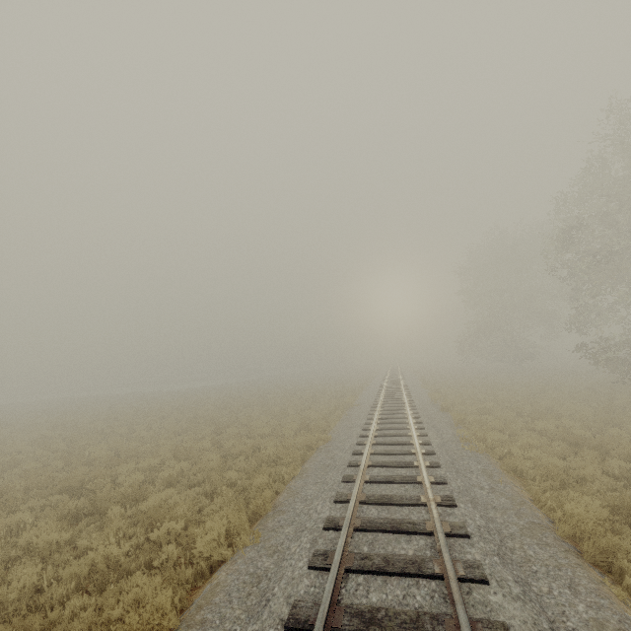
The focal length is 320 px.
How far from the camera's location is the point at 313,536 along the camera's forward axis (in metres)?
5.61

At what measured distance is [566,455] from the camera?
9.72 m

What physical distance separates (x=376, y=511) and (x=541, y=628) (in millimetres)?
3105

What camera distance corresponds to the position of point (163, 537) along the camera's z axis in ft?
20.8

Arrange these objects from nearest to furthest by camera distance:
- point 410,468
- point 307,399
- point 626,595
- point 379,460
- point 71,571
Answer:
point 626,595
point 71,571
point 410,468
point 379,460
point 307,399

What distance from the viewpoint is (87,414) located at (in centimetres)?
2675

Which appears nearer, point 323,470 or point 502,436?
point 323,470

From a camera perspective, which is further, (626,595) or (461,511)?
(461,511)

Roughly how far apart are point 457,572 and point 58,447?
17899 millimetres

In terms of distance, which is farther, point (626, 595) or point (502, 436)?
point (502, 436)

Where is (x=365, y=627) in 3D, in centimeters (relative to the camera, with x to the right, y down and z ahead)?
(57, 357, 361)

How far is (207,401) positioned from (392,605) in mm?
27242

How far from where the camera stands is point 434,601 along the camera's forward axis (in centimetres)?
397

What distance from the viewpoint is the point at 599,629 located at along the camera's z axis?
3.61 m

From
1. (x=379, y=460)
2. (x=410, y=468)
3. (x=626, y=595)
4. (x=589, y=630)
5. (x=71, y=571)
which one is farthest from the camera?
(x=379, y=460)

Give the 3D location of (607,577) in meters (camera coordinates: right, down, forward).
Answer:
(4.44, 3.98, 4.80)

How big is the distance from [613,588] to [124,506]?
1074 cm

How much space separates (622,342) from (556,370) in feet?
42.9

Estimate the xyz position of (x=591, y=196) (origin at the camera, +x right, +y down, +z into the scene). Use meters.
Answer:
(18.30, -7.89, 20.95)

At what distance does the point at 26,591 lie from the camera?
521cm

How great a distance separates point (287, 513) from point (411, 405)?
12.5 meters

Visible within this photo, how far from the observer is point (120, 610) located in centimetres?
439
